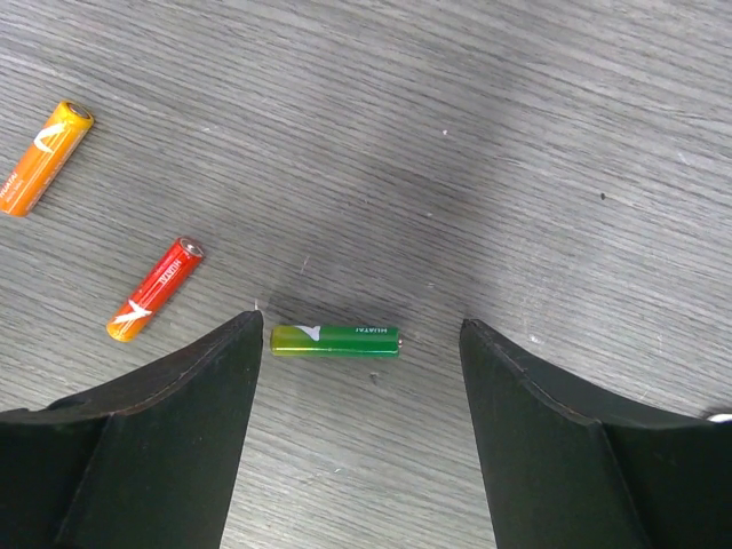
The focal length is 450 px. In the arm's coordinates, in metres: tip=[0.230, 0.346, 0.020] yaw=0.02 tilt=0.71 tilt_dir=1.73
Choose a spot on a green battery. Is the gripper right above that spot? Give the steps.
Green battery: at (355, 342)
Where the gripper would land: (359, 328)
Offset right in the image ≈ 0.000 m
Offset up in the image ≈ -0.004 m
Image right, in the arm's axes = (cos(yaw), sin(yaw)) = (cos(0.02), sin(0.02)) = (1.000, 0.020)
Image up, in the arm's axes = (-sin(yaw), cos(yaw)) = (-0.020, 1.000)
Move = offset right * image right + offset up * image up = 0.000 * (1.000, 0.020) + (-0.004) * (-0.020, 1.000) = (0.000, -0.004) m
Goal = tip + move = (0.230, 0.346) + (0.000, -0.004) = (0.230, 0.342) m
Distance to move = sqrt(0.000^2 + (-0.004)^2) = 0.004 m
Lined up (within 0.02 m)? 0.004 < 0.02, so yes
